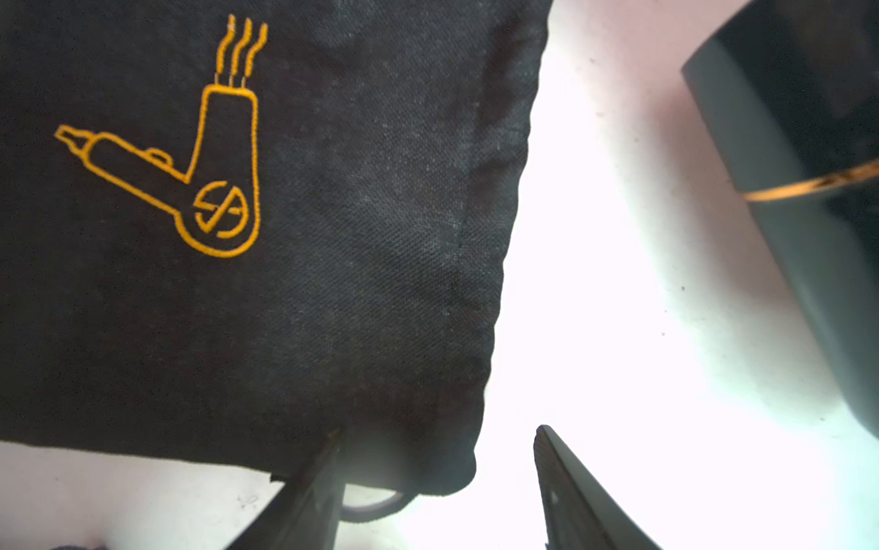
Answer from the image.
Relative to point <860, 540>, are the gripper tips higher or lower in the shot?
higher
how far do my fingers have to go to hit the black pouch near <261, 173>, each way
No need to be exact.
63 millimeters to the left, 68 millimeters up, 48 millimeters forward
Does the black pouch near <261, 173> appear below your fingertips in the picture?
no
